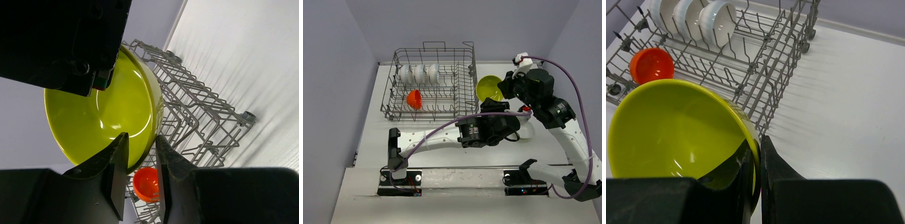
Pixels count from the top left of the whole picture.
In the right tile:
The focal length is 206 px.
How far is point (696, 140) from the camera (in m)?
0.181
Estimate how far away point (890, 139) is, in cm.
48.9
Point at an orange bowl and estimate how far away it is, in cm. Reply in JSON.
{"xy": [651, 65], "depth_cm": 52.9}
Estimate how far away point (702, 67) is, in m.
0.593
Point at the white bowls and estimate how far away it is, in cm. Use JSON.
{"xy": [689, 12], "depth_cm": 52.7}
